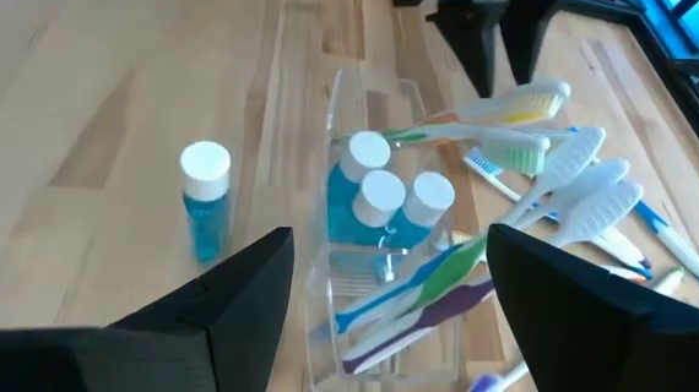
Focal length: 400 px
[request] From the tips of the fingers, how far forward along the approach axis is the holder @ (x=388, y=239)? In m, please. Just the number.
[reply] 0.079
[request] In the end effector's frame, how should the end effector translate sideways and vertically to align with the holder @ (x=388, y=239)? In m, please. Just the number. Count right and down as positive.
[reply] (0.004, 0.047)
